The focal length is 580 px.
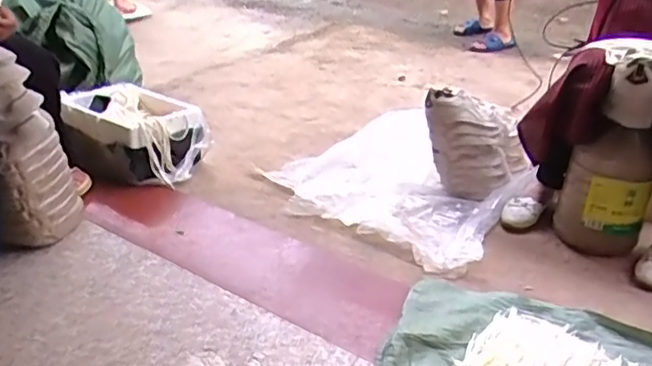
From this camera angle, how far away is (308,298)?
121.3 cm

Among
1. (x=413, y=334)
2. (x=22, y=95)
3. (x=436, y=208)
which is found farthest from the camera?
(x=436, y=208)

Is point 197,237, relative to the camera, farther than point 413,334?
Yes

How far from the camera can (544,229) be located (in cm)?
157.8

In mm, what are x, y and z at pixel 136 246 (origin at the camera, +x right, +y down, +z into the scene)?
(-461, 154, 1416)

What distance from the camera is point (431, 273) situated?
4.443 feet

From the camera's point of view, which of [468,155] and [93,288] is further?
[468,155]

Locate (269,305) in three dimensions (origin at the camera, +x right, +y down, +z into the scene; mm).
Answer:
(-118, 254, 1206)

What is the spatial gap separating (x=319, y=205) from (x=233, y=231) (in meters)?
0.24

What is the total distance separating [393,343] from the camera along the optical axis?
1082 millimetres

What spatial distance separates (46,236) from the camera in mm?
1361

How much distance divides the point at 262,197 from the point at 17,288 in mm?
642

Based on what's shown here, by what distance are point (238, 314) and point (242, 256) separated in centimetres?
14.8

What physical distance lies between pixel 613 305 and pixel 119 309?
1.11 m

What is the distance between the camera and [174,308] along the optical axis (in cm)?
121.2

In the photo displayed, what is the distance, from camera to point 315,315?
117.5cm

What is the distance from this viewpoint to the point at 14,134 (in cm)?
122.9

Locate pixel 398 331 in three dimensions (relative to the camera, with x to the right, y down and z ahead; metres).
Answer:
(0.139, 0.284, 1.108)

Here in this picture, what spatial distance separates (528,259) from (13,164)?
1.22m

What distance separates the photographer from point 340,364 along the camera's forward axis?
3.537 feet

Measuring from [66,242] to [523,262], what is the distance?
1.11 meters

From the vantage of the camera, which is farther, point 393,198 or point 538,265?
point 393,198

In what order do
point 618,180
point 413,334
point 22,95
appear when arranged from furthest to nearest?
point 618,180 → point 22,95 → point 413,334
